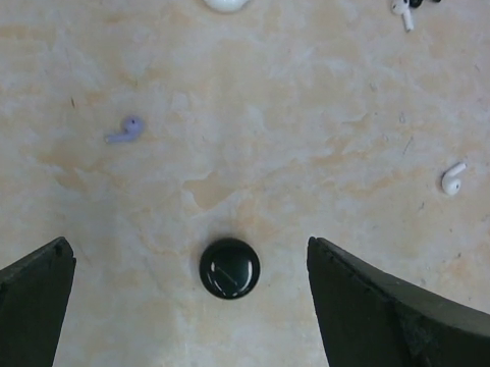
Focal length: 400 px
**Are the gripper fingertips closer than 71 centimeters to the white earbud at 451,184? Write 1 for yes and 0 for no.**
1

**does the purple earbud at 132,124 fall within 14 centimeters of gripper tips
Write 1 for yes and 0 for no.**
0

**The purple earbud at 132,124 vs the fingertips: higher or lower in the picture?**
higher

